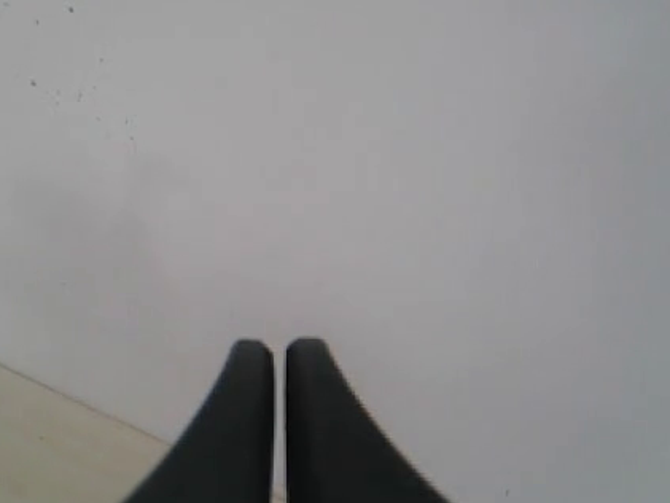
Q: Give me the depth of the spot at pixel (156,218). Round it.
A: 24 in
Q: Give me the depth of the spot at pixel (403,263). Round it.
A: 22 in
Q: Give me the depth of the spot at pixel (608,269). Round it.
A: 20 in
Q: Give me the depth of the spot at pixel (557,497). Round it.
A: 23 in
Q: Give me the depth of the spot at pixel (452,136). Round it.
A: 20 in
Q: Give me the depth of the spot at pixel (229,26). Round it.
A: 21 in
